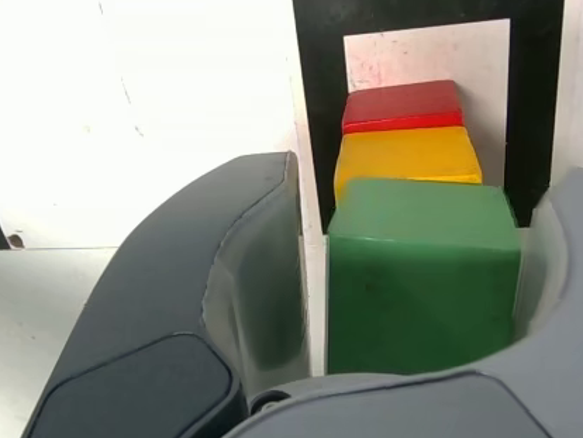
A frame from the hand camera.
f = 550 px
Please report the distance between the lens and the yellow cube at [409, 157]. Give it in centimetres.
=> 16.9 cm
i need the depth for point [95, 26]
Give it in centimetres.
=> 22.6 cm
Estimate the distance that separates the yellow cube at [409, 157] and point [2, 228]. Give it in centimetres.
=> 22.4 cm
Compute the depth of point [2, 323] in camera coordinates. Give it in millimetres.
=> 323 mm
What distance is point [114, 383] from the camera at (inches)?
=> 2.7 in
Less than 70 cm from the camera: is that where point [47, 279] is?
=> yes
